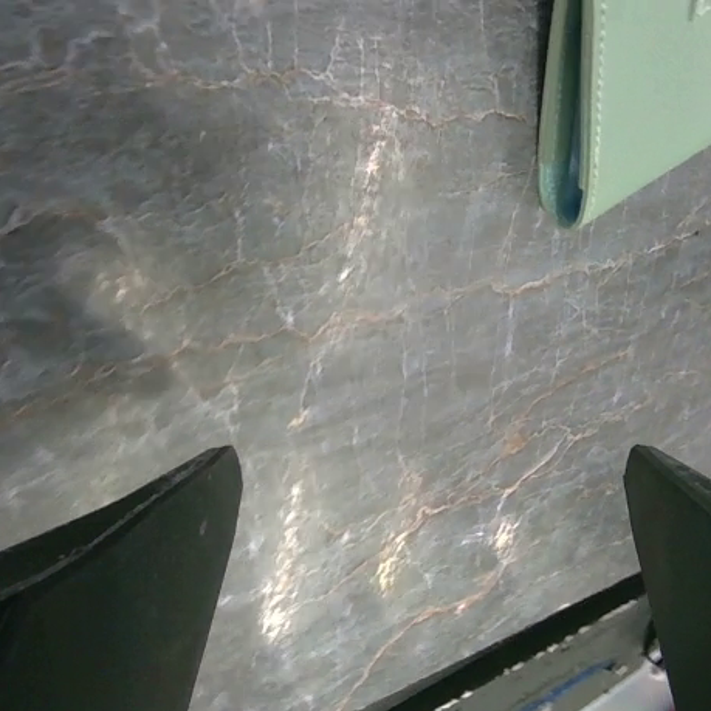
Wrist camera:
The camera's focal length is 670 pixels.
**What distance separates the card holder at (663, 73) from the camera?**
0.182m

**To grab the card holder at (663, 73), do I steer left or right?**
right

